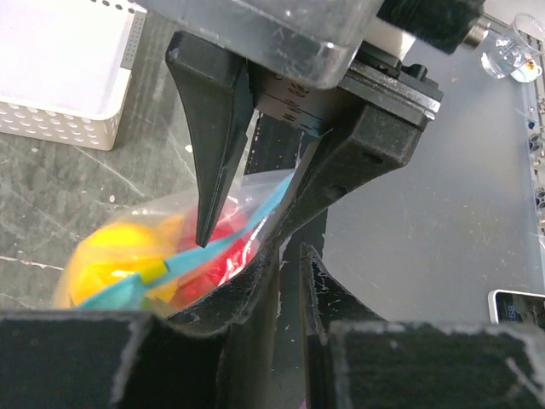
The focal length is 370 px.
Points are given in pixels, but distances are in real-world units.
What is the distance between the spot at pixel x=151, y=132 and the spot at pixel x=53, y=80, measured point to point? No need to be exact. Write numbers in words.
Twelve centimetres.
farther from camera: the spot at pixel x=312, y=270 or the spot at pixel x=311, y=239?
The spot at pixel x=311, y=239.
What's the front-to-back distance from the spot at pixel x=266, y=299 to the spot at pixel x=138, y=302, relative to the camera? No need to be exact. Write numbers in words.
Eleven centimetres.
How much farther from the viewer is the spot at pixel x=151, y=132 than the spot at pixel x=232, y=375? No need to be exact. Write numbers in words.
Forty centimetres.
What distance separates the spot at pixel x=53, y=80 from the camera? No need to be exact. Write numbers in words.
Forty-four centimetres.
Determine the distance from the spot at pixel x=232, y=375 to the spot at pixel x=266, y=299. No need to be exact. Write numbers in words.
Four centimetres.
